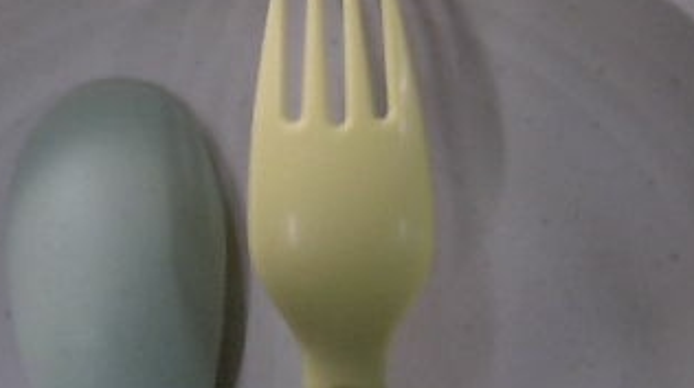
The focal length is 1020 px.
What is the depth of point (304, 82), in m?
0.16
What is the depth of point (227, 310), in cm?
17.4
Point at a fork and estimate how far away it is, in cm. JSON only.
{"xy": [341, 185], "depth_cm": 15.2}
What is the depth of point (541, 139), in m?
0.16
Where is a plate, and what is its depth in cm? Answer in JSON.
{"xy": [668, 338], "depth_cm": 16.2}
